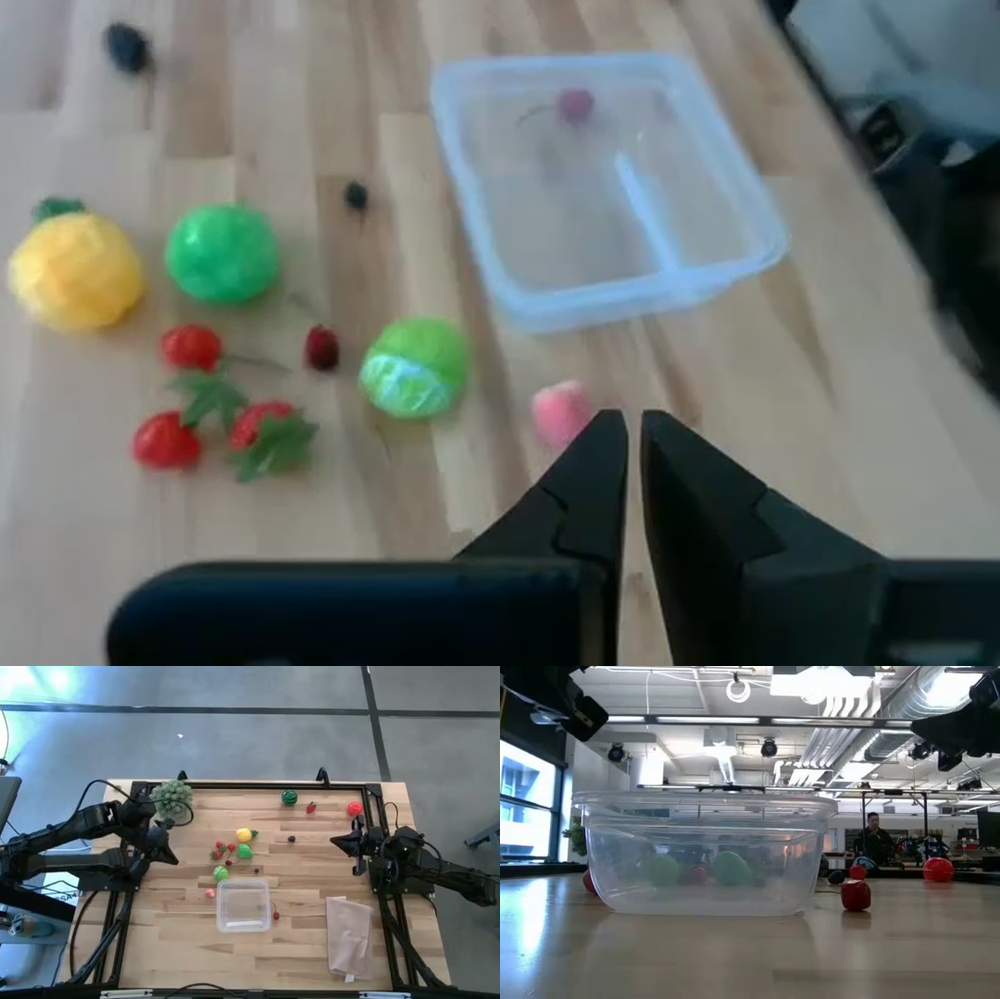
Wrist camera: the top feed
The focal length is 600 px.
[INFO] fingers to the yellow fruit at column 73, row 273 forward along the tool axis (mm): 167
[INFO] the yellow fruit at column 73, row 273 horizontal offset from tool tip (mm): 245 to the left
